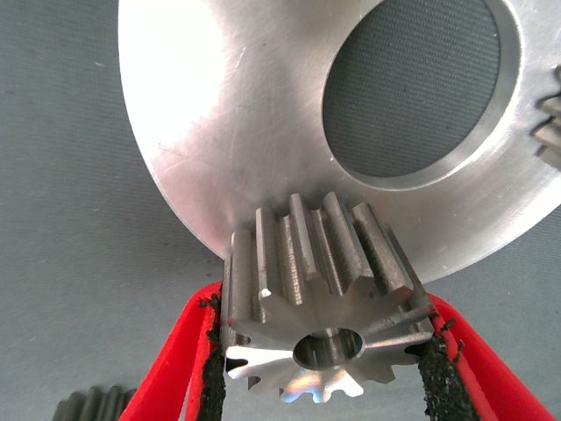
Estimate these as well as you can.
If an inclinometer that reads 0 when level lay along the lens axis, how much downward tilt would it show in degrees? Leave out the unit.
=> 54
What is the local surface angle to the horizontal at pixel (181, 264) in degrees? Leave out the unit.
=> 0
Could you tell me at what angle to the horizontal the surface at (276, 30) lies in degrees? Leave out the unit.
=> 2
